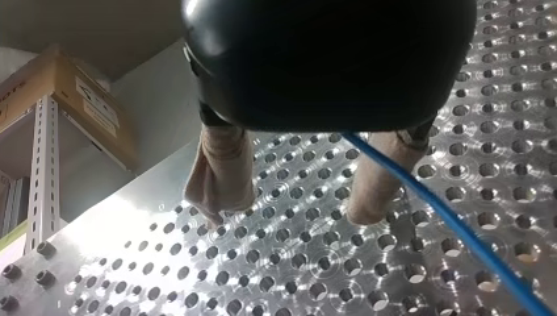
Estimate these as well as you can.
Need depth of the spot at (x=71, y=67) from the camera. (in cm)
Depth: 153.7 cm.
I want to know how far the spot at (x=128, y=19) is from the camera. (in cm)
Depth: 208.7 cm.
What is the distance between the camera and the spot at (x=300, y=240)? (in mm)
It's about 212 mm away.
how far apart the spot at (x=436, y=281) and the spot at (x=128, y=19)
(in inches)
roughly 89.2 in
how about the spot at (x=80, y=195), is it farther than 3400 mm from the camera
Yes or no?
no
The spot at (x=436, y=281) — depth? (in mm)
That's 169 mm.
